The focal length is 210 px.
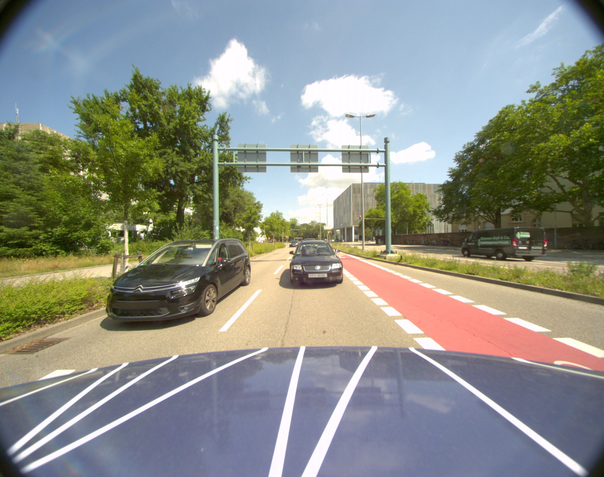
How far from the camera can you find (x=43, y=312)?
384 cm

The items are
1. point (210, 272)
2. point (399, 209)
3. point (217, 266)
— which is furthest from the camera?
point (399, 209)

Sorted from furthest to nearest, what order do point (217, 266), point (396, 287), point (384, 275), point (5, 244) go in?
point (5, 244) > point (384, 275) > point (396, 287) > point (217, 266)

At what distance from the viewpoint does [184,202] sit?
2134 cm

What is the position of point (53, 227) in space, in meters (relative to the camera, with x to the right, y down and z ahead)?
(-14.76, -0.79, 12.52)

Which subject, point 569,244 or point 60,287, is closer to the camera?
point 60,287

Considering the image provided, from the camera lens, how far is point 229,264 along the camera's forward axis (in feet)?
19.4

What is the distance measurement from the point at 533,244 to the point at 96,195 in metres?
21.1

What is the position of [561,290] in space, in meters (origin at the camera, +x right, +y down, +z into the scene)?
(6.22, 1.19, 5.12)

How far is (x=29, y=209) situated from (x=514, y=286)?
2247 centimetres

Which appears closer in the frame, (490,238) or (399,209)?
(490,238)

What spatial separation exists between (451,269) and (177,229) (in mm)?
24855

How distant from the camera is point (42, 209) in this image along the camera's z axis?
12.4m

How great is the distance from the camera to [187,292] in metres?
3.97

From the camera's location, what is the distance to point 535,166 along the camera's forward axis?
58.4ft

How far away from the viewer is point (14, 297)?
3774 millimetres

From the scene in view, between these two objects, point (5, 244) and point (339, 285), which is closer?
point (339, 285)

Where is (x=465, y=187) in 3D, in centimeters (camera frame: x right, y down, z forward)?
(2129, -706, 2783)

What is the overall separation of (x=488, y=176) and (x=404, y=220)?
31768 mm

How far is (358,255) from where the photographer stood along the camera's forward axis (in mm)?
16964

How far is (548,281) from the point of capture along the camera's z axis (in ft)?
19.6

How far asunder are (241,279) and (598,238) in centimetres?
3190

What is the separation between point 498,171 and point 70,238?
36706 millimetres
